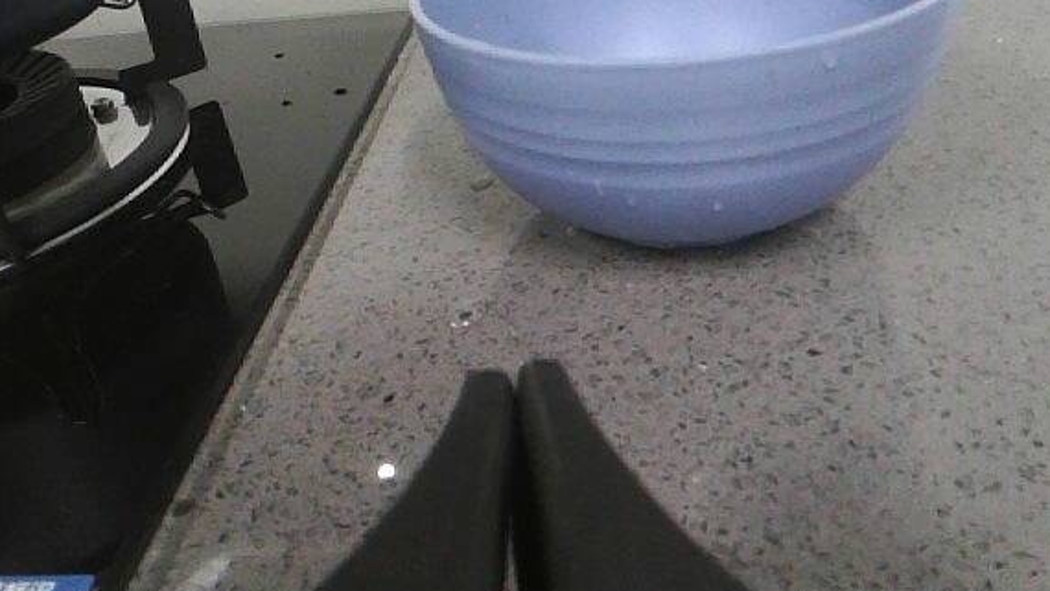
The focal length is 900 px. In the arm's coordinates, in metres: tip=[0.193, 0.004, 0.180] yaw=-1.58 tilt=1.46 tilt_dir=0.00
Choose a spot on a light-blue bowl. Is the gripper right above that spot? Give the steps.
Light-blue bowl: at (697, 69)
Going straight down, the gripper lands: below the image
Gap right in the image ~ 0.040 m
Gap up in the image ~ 0.088 m
Image right, in the arm's axes = (cos(yaw), sin(yaw)) = (cos(-1.58), sin(-1.58)) = (-0.009, -1.000)
Image up, in the arm's axes = (-sin(yaw), cos(yaw)) = (1.000, -0.009)
Move = gap right * image right + gap up * image up = 0.040 * (-0.009, -1.000) + 0.088 * (1.000, -0.009) = (0.088, -0.041) m
Target = tip + move = (0.193, 0.004) + (0.088, -0.041) = (0.281, -0.037) m
Length of the move = sqrt(0.088**2 + (-0.041)**2) = 0.097 m
Lined up (within 0.02 m)? 0.097 >= 0.02, so no
